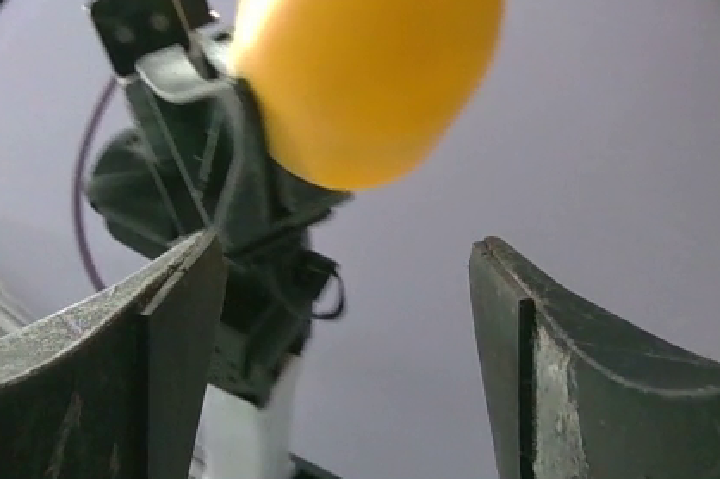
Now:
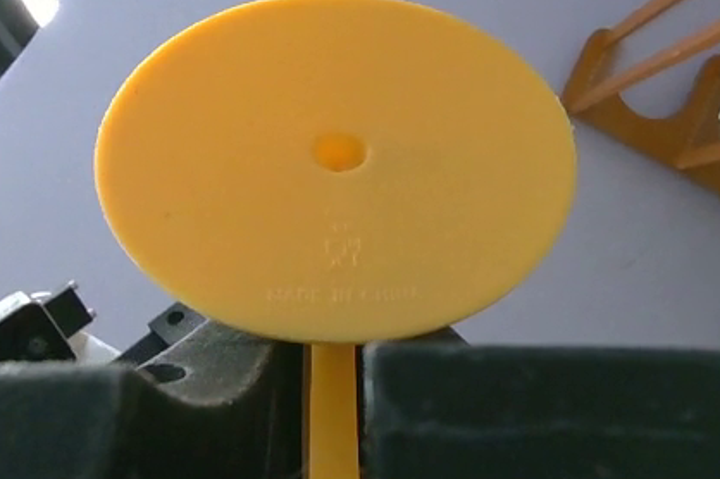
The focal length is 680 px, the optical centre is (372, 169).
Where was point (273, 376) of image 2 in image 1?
on the gripper
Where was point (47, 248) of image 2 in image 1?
hidden
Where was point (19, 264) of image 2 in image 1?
hidden
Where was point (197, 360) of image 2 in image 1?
on the gripper
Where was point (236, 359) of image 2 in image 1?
on the gripper
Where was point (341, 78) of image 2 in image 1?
out of view
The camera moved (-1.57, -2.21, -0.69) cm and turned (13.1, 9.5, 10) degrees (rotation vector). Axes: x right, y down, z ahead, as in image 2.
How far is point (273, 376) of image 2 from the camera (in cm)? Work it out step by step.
Match in image 1: it moves with the camera, so can't triangulate
Depth ~ 7.6 cm
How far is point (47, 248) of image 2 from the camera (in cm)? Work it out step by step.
Match in image 1: hidden, so can't triangulate
Depth ~ 71.9 cm
